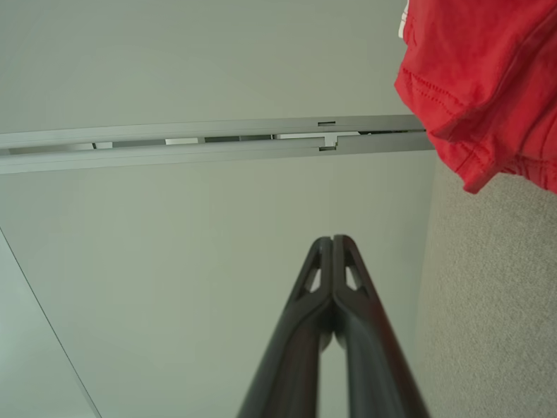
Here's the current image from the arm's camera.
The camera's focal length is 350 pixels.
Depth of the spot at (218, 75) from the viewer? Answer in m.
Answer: 0.500 m.
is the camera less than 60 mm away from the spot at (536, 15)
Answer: No.
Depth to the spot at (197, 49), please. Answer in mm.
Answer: 495 mm.
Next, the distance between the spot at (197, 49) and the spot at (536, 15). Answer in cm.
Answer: Approximately 46.9 cm.
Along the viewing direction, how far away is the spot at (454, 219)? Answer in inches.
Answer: The spot at (454, 219) sits about 11.5 in away.
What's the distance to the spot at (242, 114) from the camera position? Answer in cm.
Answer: 51.2 cm from the camera.
